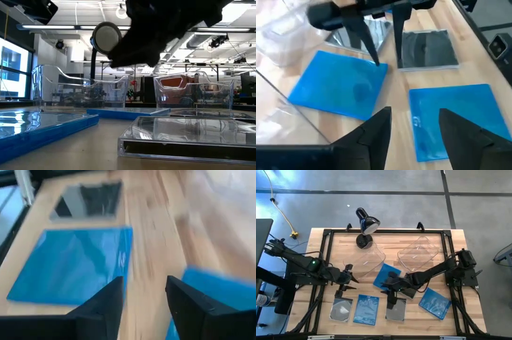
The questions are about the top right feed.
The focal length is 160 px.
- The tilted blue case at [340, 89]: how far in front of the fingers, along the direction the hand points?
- 208 mm
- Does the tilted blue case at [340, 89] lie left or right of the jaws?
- Left
